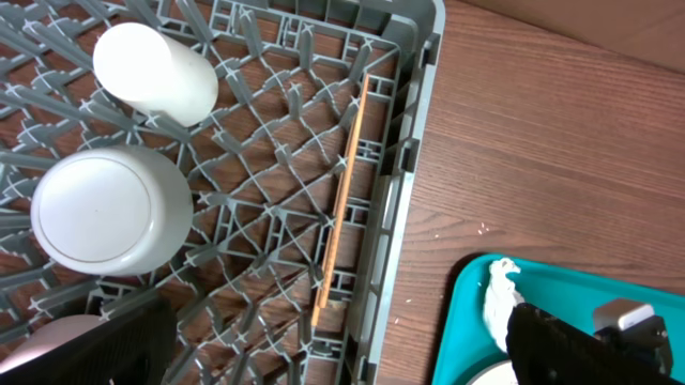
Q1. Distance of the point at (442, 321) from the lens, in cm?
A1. Around 40 cm.

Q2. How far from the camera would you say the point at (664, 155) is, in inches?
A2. Around 17 in.

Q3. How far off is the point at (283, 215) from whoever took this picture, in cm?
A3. Around 36 cm.

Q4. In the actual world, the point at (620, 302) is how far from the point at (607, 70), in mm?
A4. Around 305 mm.

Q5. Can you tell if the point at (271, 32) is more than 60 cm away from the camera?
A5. No.

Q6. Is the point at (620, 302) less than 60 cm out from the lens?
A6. Yes.

